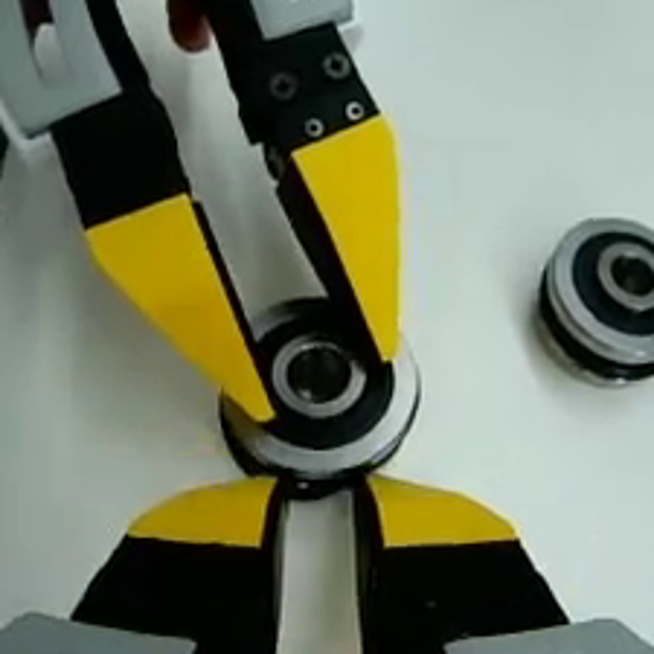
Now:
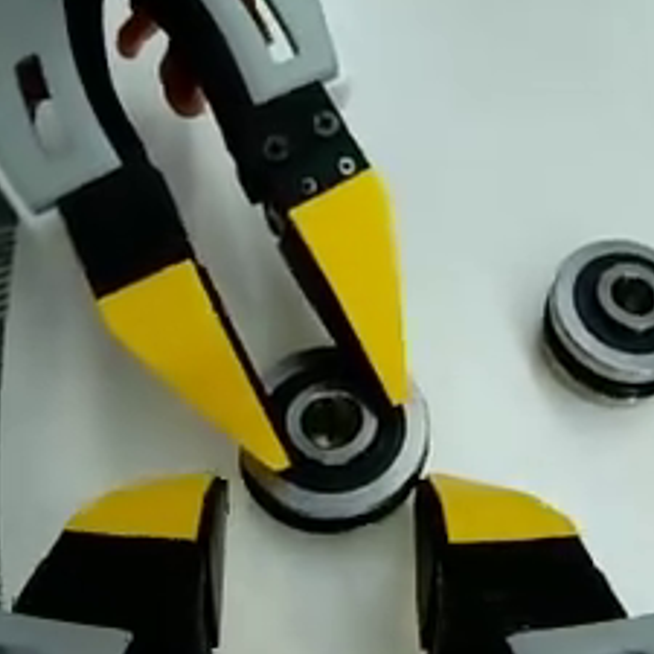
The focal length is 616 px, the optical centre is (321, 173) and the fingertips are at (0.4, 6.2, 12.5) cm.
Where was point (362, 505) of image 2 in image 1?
[343, 464]
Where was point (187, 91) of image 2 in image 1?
[193, 26]
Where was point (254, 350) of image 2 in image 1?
[245, 293]
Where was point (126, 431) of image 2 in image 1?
[106, 375]
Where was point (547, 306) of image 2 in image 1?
[545, 278]
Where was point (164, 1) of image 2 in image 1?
out of view
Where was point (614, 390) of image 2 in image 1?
[605, 370]
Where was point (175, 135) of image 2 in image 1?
[178, 69]
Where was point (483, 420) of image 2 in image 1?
[472, 388]
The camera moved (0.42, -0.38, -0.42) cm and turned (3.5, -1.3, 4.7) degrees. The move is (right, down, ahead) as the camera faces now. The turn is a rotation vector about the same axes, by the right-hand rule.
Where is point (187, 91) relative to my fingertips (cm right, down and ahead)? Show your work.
Match in image 1: (193, 26)
Lens distortion: too large to triangulate
Depth by eye ≈ 17.5 cm
Right of the camera = (x − centre x) × depth / focal length = (187 − 321) × 17.5 / 616 = -3.8 cm
Down from the camera = (y − centre y) × depth / focal length = (91 − 173) × 17.5 / 616 = -2.3 cm
From the fingertips = (right, down, depth) − fingertips = (-3.8, -2.3, 17.5) − (0.4, 6.2, 12.5) = (-4.2, -8.5, 5.0) cm
Between the fingers? no
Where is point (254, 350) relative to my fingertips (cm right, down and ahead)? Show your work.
Match in image 1: (245, 293)
Lens distortion: too large to triangulate
Depth by eye ≈ 16.0 cm
Right of the camera ≈ -1.8 cm
Down from the camera ≈ 4.8 cm
From the fingertips = (right, down, depth) − fingertips = (-1.8, 4.8, 16.0) − (0.4, 6.2, 12.5) = (-2.2, -1.4, 3.5) cm
Between the fingers? no
